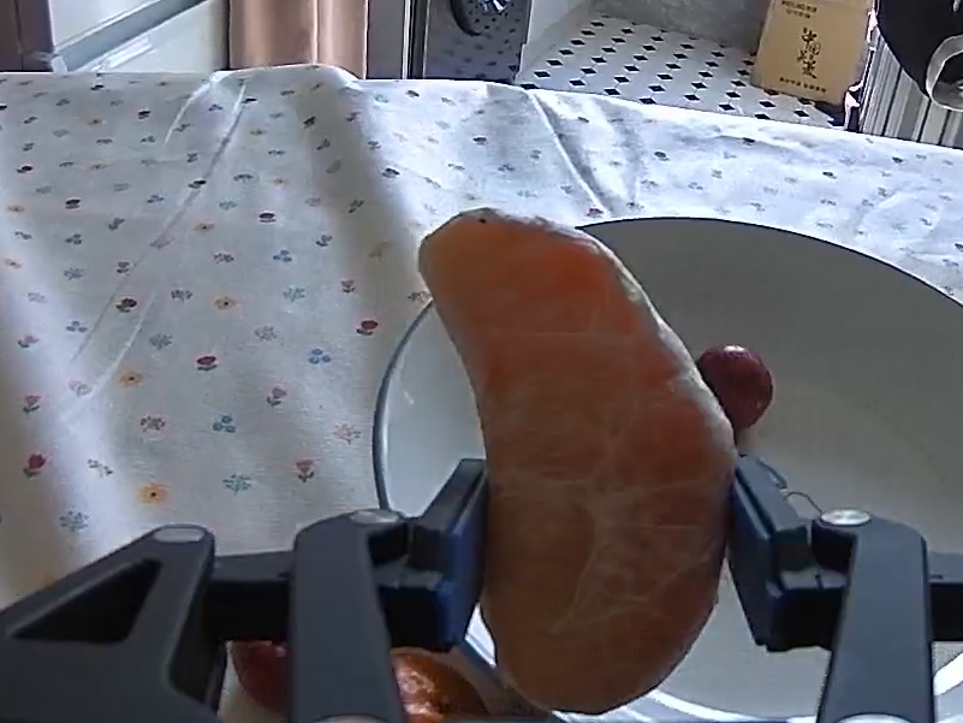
Moving the white plate at pixel column 899, row 389 over to the peeled segment requires a horizontal shift in the frame to the left.
the depth move for the white plate at pixel column 899, row 389 to reach the peeled segment, relative to the camera, is closer
